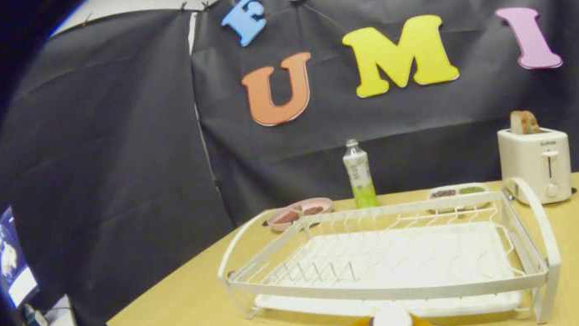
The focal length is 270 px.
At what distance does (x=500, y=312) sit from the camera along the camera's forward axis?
0.548 feet

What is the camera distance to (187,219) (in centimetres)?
100.5

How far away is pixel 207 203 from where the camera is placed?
1096 mm

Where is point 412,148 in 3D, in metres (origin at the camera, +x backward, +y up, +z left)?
(-0.779, 0.060, -0.378)

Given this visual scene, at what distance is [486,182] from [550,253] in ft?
2.13

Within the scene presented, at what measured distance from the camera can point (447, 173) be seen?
72.5 centimetres

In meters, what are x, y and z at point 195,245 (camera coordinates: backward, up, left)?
(-0.995, -0.341, 0.405)

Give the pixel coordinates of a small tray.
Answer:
(461, 191)

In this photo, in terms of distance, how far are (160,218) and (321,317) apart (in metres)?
0.83

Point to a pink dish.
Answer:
[298,212]

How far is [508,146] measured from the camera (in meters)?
0.45

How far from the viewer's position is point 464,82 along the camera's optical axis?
2.220 feet

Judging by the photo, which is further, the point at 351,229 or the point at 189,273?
the point at 189,273

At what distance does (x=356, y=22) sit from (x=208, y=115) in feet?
2.37

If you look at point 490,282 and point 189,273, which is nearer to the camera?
point 490,282

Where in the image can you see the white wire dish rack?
(391, 262)

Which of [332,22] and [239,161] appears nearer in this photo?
[332,22]

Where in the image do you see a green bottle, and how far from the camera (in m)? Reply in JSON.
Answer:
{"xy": [361, 173], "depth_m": 0.632}

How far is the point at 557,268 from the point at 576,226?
0.27m

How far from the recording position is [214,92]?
3.691 ft

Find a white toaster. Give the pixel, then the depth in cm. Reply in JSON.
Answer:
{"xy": [536, 162], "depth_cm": 35.0}

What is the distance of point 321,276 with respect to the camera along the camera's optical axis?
1.227 feet
